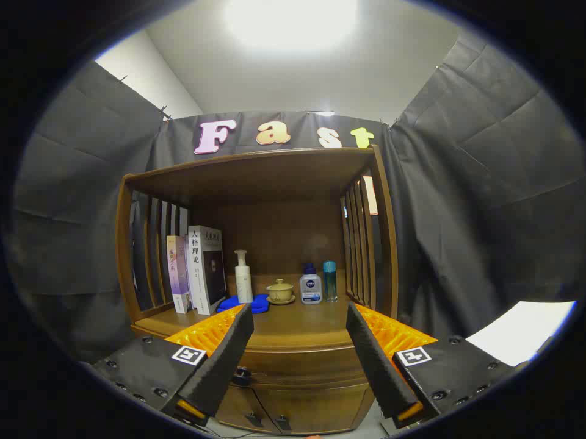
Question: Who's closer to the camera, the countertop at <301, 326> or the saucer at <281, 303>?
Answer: the countertop

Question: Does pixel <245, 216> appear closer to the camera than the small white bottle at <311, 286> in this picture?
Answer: no

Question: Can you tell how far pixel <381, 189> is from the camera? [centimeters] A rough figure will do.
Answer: 31 cm

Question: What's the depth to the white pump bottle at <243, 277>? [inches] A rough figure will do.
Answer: 21 in

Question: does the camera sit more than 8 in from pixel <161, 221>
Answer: yes

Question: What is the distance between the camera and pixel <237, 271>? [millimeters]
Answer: 532 mm

